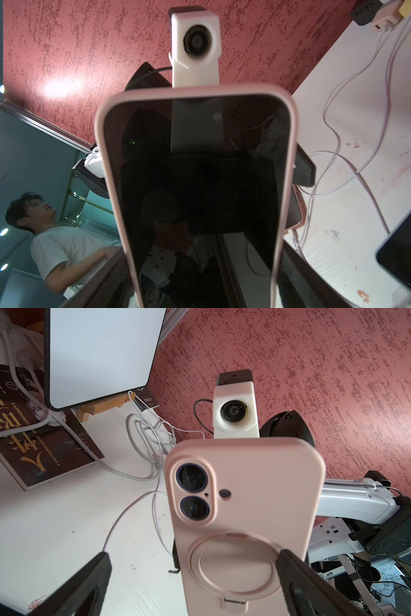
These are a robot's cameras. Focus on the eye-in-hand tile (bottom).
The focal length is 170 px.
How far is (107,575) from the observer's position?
9.0cm

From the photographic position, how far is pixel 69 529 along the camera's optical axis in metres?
0.252

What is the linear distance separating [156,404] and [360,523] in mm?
694

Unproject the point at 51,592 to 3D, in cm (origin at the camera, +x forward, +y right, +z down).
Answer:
(20.5, -19.5, 15.4)

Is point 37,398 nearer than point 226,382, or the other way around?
point 226,382

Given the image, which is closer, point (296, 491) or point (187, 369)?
point (296, 491)

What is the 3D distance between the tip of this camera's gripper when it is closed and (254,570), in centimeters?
3.6

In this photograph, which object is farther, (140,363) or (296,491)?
(140,363)

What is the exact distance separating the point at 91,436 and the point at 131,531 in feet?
0.697

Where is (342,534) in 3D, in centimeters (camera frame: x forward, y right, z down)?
(37.5, 28.0, 14.0)

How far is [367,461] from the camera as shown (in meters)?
0.633

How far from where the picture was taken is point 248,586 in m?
0.107

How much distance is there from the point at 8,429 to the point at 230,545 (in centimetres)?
33.8

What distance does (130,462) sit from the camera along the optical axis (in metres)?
0.430

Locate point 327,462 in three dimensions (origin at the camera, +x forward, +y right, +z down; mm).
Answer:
(663, 441, 2)

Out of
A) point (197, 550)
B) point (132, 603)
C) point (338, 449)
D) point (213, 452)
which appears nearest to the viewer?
point (213, 452)

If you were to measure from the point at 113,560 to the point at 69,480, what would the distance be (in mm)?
150

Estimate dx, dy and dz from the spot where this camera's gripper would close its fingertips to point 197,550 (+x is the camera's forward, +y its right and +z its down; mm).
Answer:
(7, 1, -1)

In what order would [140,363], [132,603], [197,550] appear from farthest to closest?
1. [140,363]
2. [132,603]
3. [197,550]

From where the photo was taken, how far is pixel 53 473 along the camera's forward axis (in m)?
0.260

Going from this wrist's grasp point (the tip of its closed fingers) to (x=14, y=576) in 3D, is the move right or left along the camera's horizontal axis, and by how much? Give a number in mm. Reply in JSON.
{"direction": "left", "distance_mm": 215}

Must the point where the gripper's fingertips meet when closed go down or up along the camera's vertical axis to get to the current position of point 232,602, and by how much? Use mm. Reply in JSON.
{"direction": "down", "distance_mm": 38}

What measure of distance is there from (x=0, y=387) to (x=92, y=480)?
0.192 meters

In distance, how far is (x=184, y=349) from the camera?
0.666m

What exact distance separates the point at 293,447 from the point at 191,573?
0.315 ft

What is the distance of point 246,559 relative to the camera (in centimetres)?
9.9

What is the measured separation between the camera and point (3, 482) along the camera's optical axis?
0.213m
